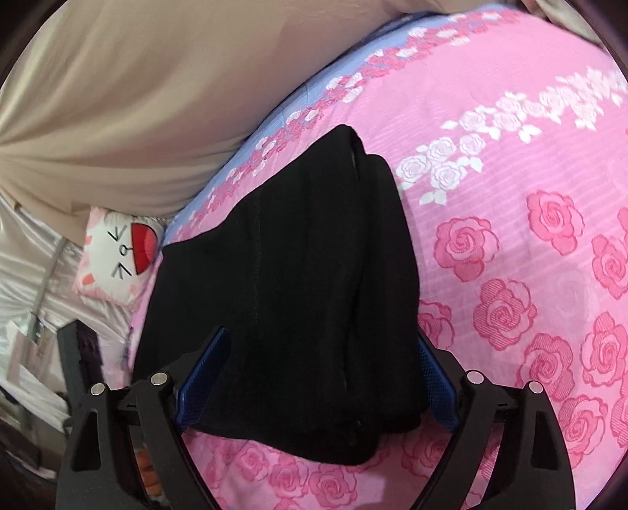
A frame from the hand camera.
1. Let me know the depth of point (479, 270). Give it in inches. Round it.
about 4 inches
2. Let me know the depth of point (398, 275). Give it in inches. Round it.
about 4 inches
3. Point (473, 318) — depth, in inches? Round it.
about 4 inches
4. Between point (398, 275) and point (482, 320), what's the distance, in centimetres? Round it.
about 5 centimetres
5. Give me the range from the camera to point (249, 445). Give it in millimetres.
about 132 millimetres
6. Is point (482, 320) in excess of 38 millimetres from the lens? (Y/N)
Y
